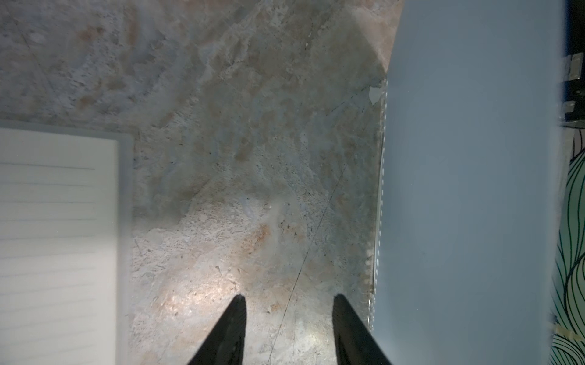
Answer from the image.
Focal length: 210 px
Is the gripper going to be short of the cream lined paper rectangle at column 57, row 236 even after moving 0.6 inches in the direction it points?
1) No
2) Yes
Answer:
2) Yes
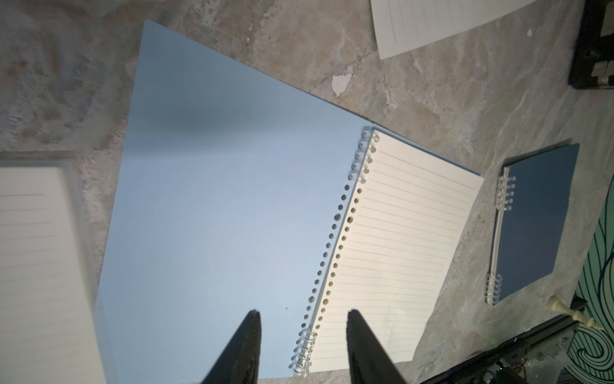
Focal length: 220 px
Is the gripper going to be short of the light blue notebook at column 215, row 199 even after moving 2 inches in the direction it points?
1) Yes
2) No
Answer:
1) Yes
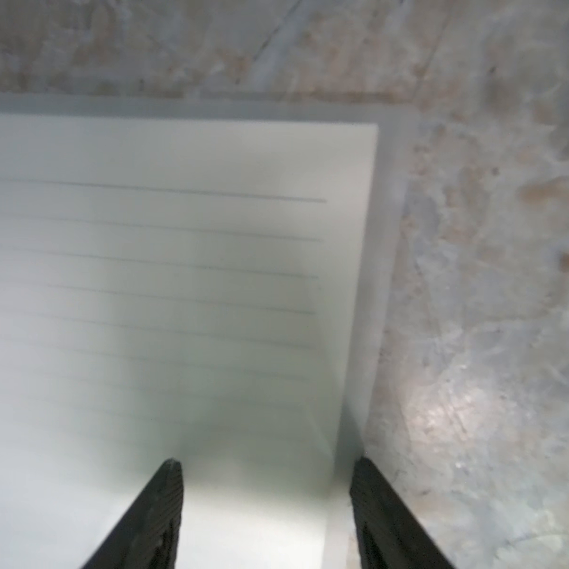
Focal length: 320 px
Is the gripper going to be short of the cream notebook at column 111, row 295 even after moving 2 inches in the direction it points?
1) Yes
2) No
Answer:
2) No
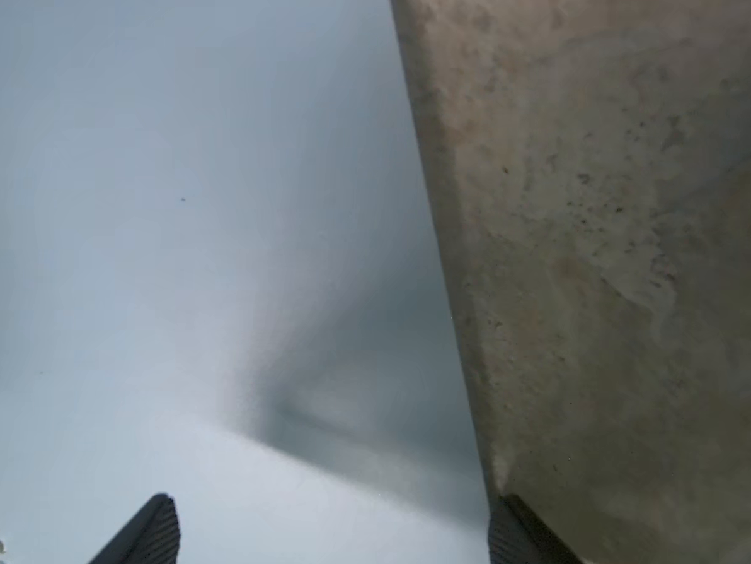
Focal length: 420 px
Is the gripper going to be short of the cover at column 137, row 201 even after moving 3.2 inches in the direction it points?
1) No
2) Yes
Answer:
1) No
